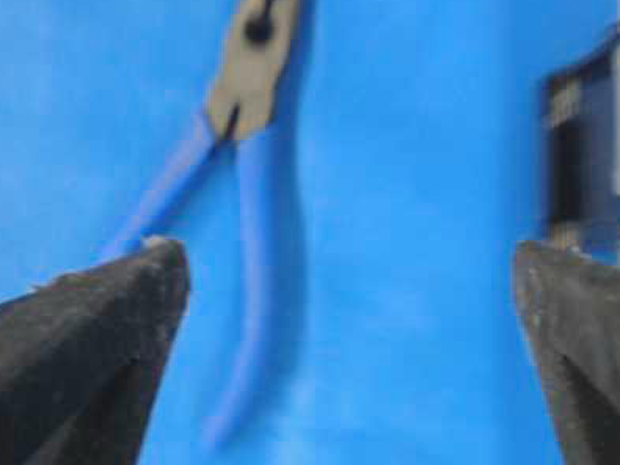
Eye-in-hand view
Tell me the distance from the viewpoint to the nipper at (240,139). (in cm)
Maybe 29.1 centimetres.

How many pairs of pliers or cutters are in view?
Just one

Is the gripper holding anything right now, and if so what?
Nothing, it's empty

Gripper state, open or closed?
The gripper is open.

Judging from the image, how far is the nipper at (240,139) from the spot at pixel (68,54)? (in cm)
Estimated: 5.8 centimetres.

